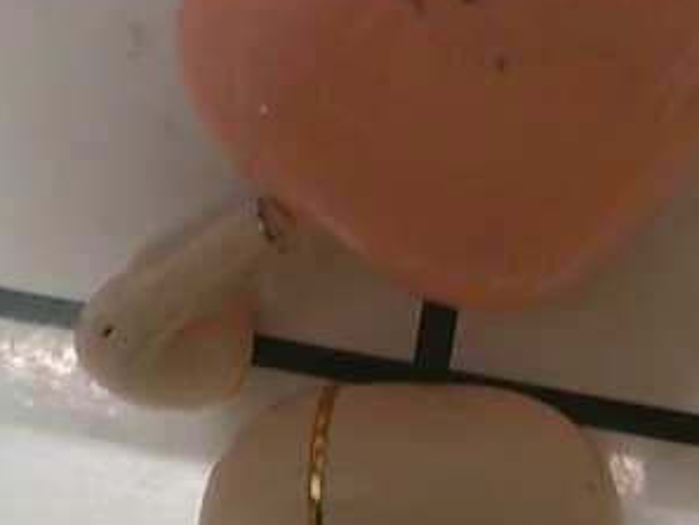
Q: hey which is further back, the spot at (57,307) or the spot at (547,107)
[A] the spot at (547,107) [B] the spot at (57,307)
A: [B] the spot at (57,307)
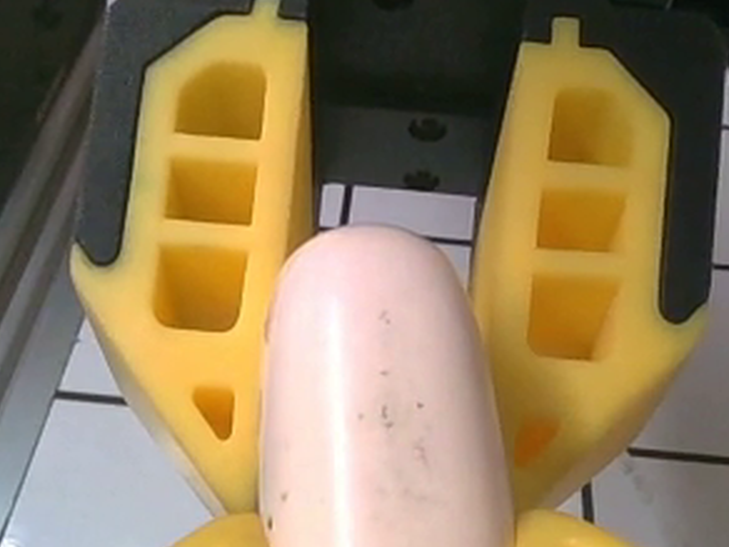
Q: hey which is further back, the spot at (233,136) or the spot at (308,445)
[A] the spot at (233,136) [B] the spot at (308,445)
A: [A] the spot at (233,136)
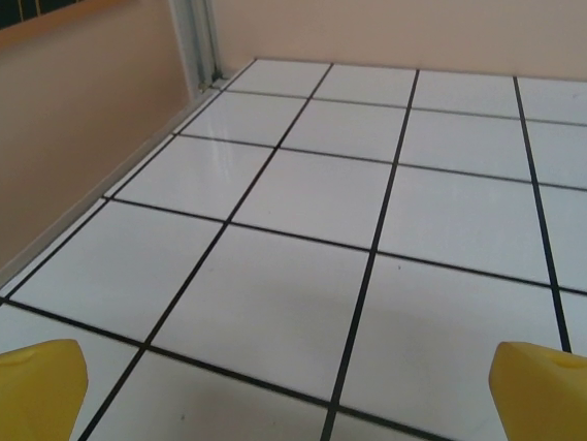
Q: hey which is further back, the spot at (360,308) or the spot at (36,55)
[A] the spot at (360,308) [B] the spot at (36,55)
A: [B] the spot at (36,55)
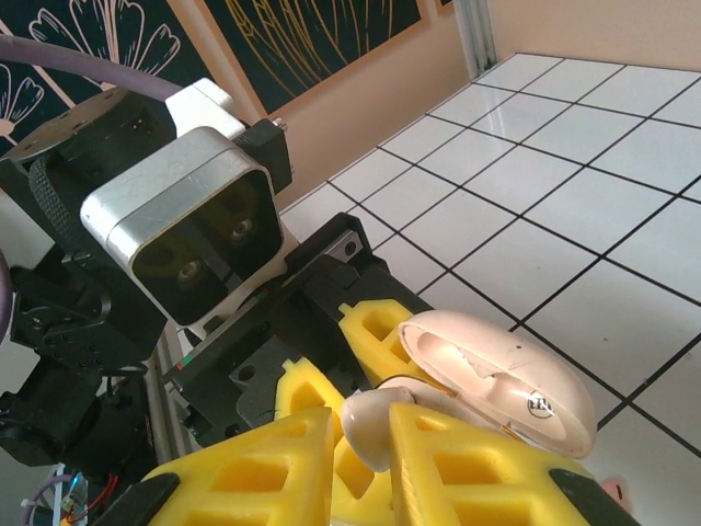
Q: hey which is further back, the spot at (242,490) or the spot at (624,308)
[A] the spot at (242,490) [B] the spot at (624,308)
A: [B] the spot at (624,308)
